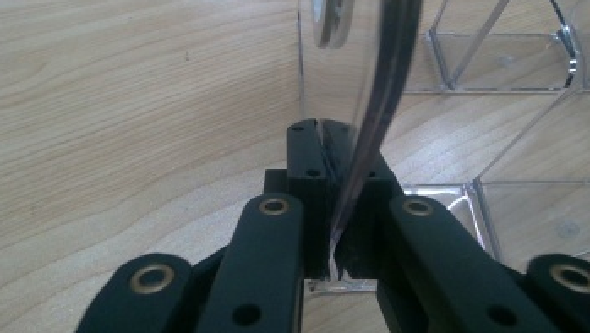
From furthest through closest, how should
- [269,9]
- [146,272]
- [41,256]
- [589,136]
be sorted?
[269,9] → [589,136] → [41,256] → [146,272]

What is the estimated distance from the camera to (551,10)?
23.0 centimetres

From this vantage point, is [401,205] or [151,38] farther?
[151,38]

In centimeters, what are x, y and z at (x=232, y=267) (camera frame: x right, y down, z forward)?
(-1.0, 1.7, 6.2)

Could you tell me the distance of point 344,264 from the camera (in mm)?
88

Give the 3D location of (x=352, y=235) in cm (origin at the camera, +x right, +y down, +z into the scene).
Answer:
(1.3, 1.6, 8.6)

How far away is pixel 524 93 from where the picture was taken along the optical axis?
19.9 cm

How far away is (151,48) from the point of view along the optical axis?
0.685 ft

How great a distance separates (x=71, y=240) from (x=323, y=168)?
127mm

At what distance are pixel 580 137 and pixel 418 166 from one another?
0.091 metres

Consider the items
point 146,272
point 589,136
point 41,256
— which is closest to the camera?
point 146,272

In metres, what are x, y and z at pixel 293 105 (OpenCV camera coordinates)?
(-0.001, -0.032, 0.192)

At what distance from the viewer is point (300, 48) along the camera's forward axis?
21.1 centimetres

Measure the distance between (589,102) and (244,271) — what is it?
0.737 ft

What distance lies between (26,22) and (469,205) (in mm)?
265

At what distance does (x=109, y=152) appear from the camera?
17.8cm

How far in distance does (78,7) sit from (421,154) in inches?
8.65

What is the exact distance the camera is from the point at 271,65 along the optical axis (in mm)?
204

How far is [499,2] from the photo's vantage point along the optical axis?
0.762ft

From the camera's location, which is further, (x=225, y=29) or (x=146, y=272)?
(x=225, y=29)

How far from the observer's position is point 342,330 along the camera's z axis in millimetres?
144

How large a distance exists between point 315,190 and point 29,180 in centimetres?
15.4
